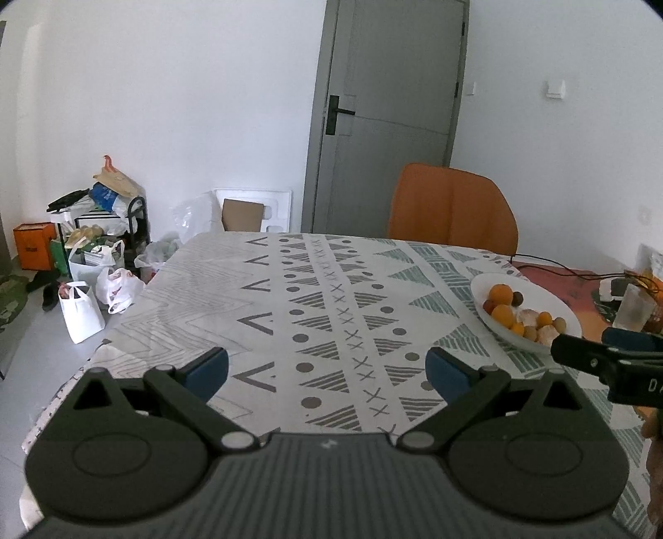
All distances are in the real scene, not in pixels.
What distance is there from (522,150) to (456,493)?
1498mm

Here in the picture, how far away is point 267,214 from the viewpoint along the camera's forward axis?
1778 millimetres

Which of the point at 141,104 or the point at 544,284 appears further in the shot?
the point at 141,104

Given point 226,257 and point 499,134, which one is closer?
point 226,257

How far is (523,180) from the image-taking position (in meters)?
1.127

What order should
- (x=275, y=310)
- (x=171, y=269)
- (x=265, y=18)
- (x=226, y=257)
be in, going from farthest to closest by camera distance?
(x=265, y=18), (x=226, y=257), (x=171, y=269), (x=275, y=310)

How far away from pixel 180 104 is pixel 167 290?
5.125 ft

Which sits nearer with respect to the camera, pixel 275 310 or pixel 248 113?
pixel 275 310

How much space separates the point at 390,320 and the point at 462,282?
0.202 metres

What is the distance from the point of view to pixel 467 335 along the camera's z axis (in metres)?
0.382

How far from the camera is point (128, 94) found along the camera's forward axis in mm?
1310

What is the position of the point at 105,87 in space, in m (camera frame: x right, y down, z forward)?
(-1.380, -1.168, 1.243)

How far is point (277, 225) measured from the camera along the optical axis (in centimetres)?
181.6

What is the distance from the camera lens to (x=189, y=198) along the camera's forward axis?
1690 millimetres

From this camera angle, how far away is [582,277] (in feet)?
2.172

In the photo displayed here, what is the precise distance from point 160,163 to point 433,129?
5.463 feet

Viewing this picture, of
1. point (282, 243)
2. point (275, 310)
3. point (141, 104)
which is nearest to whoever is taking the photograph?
point (275, 310)

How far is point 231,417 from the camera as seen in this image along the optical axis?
23.8 centimetres

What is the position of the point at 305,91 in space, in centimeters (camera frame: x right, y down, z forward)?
(-13.5, -103.0, 149.4)

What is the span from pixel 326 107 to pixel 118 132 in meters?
1.284

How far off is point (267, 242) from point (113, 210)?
1.416 metres

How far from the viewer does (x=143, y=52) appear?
3.934 ft

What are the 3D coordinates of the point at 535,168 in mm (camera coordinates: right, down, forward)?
(880, -463, 1038)
